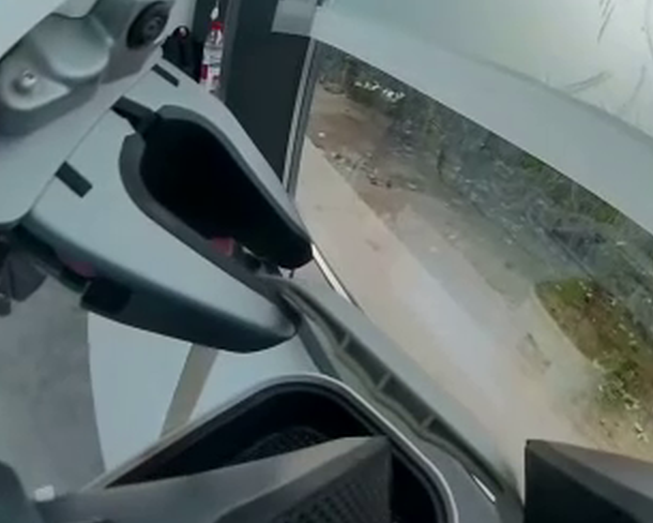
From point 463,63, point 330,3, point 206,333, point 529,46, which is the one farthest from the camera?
point 330,3

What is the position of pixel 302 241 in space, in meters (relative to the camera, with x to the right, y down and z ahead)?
(-0.011, -0.009, 0.153)

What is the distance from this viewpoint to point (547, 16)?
15.9 centimetres

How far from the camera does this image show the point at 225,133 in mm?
135

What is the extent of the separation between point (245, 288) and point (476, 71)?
0.794 feet

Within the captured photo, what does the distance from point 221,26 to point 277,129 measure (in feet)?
2.656

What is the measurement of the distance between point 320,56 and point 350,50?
0.145m

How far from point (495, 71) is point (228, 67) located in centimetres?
44.7

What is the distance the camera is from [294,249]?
15.3 cm

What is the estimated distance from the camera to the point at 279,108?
0.577 metres

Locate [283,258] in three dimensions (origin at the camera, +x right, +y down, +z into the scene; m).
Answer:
(-0.019, -0.001, 0.154)

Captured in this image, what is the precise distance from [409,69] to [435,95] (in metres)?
0.053

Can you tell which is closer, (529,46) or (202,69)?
(529,46)

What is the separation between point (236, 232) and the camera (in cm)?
15.8

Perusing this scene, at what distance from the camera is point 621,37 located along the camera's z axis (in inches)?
4.59

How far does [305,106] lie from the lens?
585 mm

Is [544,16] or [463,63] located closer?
[544,16]

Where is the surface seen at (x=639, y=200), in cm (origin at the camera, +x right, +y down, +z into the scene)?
(17.2, -4.1, 12.5)

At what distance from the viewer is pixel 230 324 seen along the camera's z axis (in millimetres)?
108

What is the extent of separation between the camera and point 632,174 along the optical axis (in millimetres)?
127

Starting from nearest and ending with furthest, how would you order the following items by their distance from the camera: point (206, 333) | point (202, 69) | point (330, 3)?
point (206, 333) < point (330, 3) < point (202, 69)

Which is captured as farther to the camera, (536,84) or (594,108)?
(536,84)

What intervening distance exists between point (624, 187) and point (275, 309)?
0.198 meters
